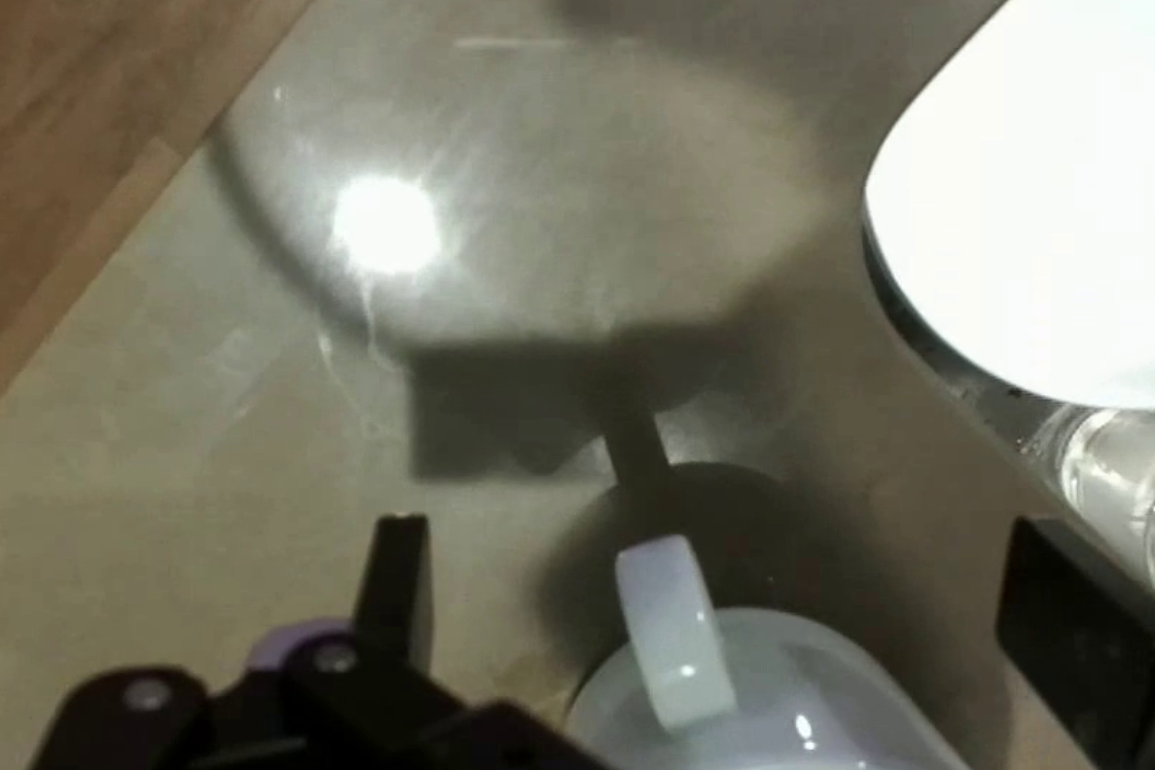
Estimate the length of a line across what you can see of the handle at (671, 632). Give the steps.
True size: about 1.5 cm
Edge pixels: (627, 646), (714, 619)
Size in pixels = sqrt((714 - 627)^2 + (646 - 619)^2) = 91 px
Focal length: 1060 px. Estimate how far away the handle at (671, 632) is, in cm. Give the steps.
Depth = focal length * true size / size in pixels = 1060 * 1.5 / 91 = 17.5 cm
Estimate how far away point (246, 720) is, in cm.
11.2
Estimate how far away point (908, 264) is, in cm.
31.9
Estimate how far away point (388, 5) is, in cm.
19.6
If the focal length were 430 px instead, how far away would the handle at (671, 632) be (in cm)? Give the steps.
Depth = focal length * true size / size in pixels = 430 * 1.5 / 91 = 7.1 cm
